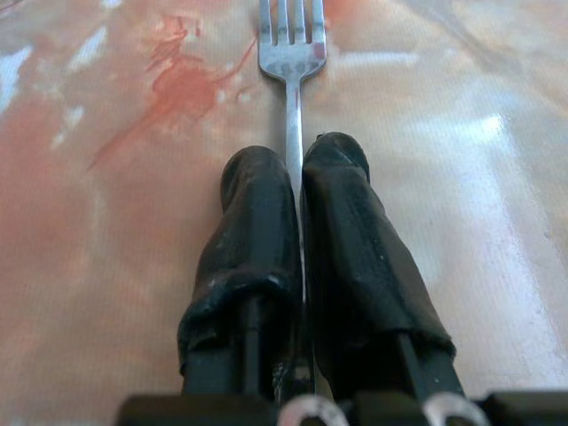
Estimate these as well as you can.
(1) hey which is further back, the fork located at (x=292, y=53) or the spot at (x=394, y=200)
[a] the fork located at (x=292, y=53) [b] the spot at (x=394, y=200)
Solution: [a] the fork located at (x=292, y=53)
